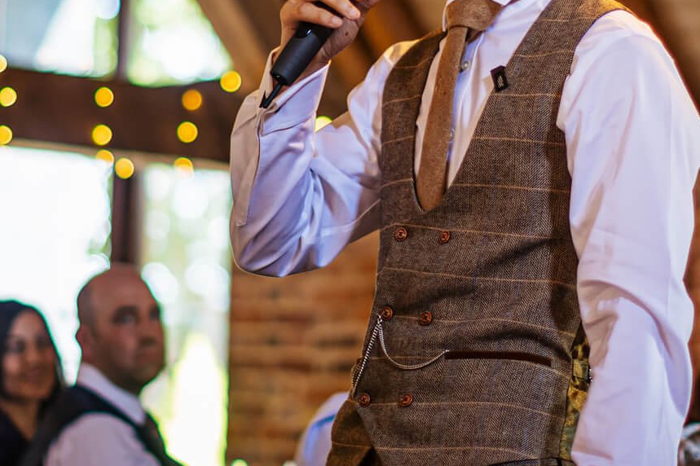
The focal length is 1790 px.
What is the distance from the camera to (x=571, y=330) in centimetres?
194

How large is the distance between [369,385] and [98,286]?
7.95ft

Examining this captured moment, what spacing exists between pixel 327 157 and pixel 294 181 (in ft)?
0.26

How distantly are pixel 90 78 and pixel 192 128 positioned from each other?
444 millimetres

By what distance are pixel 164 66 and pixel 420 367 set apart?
5.71 meters

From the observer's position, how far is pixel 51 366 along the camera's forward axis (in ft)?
15.9

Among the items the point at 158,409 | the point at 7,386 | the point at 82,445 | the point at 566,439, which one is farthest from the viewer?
the point at 158,409

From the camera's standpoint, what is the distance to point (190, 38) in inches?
293

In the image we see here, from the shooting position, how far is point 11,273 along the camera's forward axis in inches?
320

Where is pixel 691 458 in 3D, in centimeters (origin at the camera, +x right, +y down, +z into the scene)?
(58, 39, 311)

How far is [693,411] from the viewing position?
135 inches

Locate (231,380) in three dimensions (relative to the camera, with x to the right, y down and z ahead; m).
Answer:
(-0.48, 0.59, 7.21)

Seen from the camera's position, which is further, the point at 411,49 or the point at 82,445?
the point at 82,445

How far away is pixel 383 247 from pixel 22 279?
6228 mm

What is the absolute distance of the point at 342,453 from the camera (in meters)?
2.01

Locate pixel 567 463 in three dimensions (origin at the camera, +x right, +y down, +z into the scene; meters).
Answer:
(0.23, 0.24, 1.92)

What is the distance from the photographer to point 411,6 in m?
6.30

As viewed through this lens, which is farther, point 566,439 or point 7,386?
point 7,386

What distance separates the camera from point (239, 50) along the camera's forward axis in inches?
255

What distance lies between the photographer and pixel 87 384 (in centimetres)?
399

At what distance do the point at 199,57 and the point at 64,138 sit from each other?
1.33 meters

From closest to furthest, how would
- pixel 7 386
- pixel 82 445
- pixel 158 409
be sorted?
1. pixel 82 445
2. pixel 7 386
3. pixel 158 409

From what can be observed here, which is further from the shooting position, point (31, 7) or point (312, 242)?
point (31, 7)
